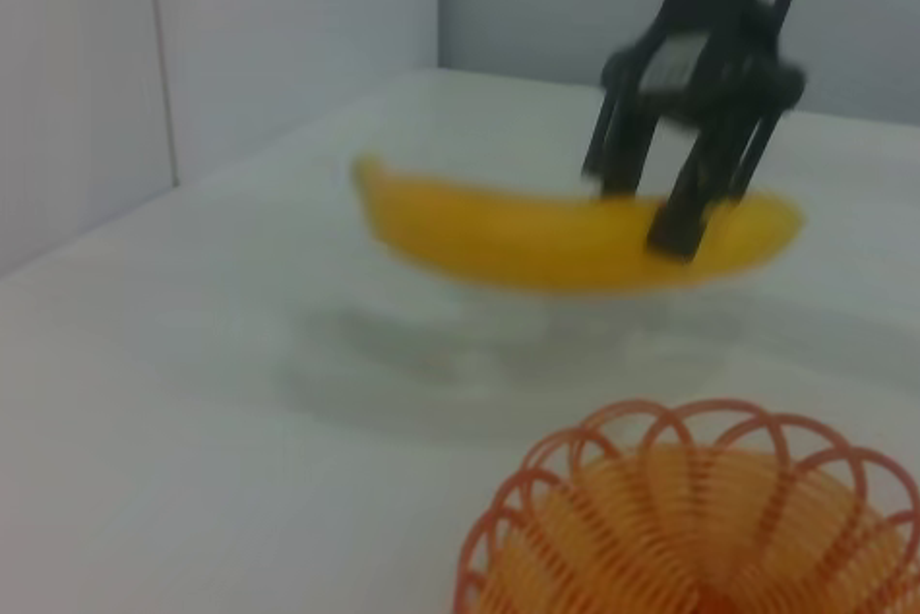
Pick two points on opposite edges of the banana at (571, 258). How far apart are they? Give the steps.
Real size ~ 3.3 cm
Edge pixels: (568, 292), (577, 200)
Size in the image = sqrt((577 - 568)**2 + (292 - 200)**2) = 92 px
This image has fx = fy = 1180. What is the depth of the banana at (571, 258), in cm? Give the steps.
Distance from the camera = focal length * real size / size in the image = 1180 * 3.3 / 92 = 42.3 cm
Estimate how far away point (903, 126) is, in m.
0.829
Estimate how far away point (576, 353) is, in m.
0.524
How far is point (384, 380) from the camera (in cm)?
50.1
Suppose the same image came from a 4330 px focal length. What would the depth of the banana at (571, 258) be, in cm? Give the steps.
Distance from the camera = focal length * real size / size in the image = 4330 * 3.3 / 92 = 155.3 cm
